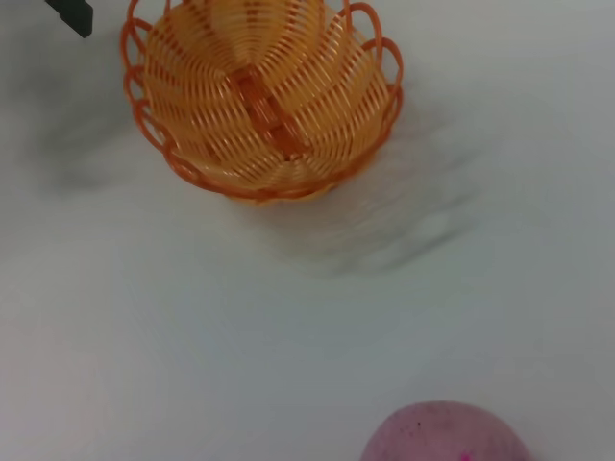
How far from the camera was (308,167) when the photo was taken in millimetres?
283

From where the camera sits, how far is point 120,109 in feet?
1.131

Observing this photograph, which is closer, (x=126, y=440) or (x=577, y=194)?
(x=126, y=440)

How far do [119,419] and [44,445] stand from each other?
32 millimetres

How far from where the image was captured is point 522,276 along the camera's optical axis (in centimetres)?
25.0

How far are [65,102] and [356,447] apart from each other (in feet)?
0.874

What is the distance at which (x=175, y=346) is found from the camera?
25.5 cm

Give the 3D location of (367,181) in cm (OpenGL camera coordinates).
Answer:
(2.7, 2.5, -28.9)

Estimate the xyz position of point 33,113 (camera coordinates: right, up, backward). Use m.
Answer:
(-0.169, 0.071, -0.353)

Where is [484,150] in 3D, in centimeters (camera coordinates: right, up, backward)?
(8.5, 4.0, -28.9)

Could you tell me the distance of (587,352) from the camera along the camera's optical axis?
228 mm

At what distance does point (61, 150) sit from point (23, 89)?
67 millimetres

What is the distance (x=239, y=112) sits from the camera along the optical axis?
0.316m

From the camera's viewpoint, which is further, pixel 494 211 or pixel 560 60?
pixel 560 60

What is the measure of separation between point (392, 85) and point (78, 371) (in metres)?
0.191

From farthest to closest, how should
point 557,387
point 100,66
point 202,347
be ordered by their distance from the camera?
point 100,66
point 202,347
point 557,387

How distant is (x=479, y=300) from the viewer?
246mm

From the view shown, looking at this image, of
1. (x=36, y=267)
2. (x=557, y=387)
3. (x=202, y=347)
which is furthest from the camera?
(x=36, y=267)

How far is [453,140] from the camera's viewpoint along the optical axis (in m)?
0.295

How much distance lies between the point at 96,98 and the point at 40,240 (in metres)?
0.101

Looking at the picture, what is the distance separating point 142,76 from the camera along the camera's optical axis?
1.014 ft

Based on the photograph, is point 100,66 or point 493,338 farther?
point 100,66

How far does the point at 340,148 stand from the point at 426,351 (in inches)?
4.20
